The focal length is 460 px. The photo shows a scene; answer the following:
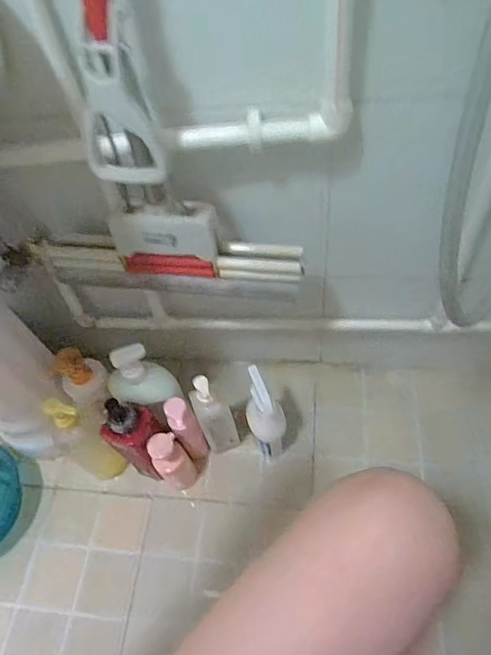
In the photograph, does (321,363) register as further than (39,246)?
Yes

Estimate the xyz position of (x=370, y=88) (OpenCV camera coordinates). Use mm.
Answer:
(139, -266, 511)

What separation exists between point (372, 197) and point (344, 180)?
4.4cm

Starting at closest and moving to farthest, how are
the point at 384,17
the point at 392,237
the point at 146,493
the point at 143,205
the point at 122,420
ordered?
the point at 384,17 → the point at 143,205 → the point at 392,237 → the point at 122,420 → the point at 146,493

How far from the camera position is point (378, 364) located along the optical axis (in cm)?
99.0

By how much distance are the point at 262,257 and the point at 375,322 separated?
286mm

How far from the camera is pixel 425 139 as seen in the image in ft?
1.72

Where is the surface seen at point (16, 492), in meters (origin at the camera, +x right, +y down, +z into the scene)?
(-0.435, 0.313, 0.869)

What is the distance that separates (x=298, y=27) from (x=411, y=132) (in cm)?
16.9

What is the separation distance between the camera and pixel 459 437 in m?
0.87

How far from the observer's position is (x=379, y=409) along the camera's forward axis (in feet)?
3.12

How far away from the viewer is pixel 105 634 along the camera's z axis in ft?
2.45

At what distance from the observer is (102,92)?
45.0 centimetres

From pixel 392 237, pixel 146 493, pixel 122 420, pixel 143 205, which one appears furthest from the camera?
pixel 146 493

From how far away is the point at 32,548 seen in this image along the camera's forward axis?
0.83m

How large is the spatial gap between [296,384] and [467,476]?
0.37 metres

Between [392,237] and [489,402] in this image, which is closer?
[392,237]

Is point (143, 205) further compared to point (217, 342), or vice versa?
point (217, 342)

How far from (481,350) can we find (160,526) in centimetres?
69.2

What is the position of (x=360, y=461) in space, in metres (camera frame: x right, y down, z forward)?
(0.224, 0.261, 0.893)

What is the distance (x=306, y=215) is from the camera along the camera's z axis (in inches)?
26.01

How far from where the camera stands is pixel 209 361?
3.272 feet

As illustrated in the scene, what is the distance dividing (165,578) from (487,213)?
2.467 feet
